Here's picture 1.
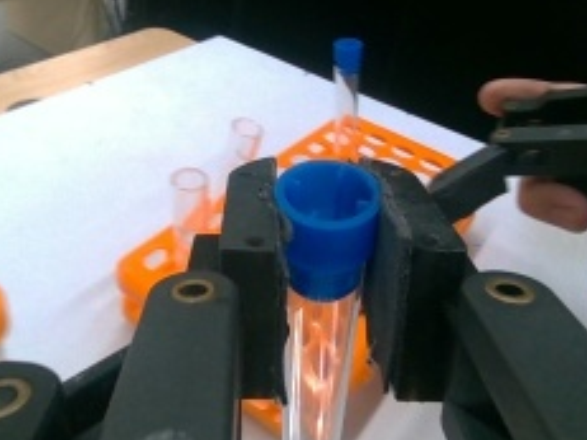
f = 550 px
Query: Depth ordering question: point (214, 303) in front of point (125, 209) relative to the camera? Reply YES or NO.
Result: YES
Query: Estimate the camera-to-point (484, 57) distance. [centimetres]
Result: Maybe 105.7 cm.
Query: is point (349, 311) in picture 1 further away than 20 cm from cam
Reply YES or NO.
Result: NO
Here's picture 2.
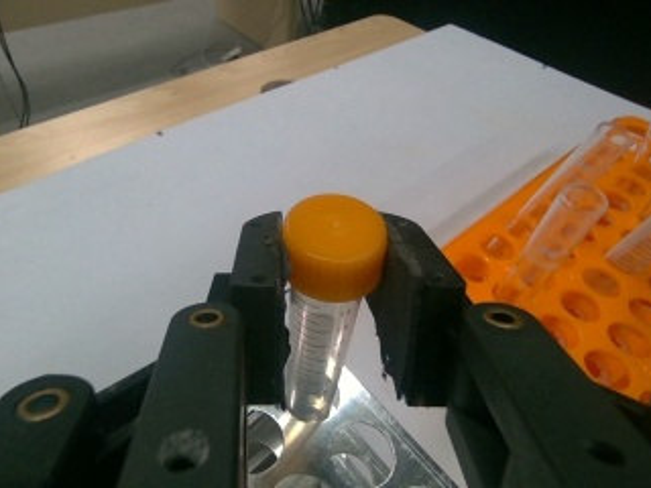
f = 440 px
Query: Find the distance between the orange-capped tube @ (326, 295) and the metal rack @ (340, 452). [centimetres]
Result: 6.3 cm
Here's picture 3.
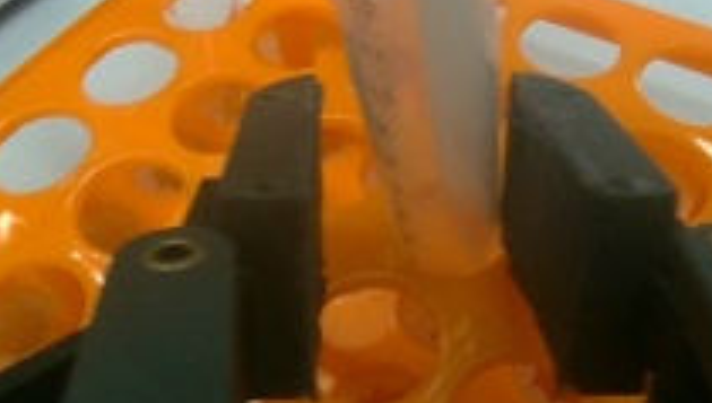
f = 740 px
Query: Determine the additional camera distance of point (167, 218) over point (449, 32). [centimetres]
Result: Close to 5.3 cm.
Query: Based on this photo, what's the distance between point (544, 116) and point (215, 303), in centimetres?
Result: Close to 4.4 cm.
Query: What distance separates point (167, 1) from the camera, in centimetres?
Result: Estimated at 14.6 cm.
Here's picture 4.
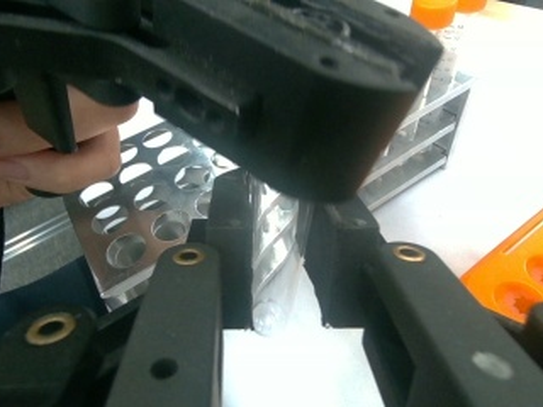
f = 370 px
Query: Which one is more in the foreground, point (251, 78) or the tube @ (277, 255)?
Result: Point (251, 78) is nearer the lens.
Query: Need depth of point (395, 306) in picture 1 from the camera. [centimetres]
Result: That's 8.4 cm.
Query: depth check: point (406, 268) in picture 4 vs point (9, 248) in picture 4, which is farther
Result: The more distant is point (9, 248) in picture 4.
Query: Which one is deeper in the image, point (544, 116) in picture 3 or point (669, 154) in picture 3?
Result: Looks like point (669, 154) in picture 3.
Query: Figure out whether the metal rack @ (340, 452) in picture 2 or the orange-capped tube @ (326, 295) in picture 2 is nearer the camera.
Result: It's the orange-capped tube.
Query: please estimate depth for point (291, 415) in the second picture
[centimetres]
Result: Approximately 12.9 cm.
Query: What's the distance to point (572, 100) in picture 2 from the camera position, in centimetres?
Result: Roughly 44.8 cm.
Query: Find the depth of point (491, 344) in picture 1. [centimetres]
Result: About 6.6 cm.
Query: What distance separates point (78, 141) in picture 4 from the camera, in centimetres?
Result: Somewhere near 13.6 cm.
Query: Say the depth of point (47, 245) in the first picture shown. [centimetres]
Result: Close to 33.9 cm.
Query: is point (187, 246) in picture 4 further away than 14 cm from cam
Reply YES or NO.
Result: NO
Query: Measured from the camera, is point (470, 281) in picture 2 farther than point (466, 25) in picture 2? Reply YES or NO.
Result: NO
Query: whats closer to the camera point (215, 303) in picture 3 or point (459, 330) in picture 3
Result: Pretty sure it's point (215, 303) in picture 3.
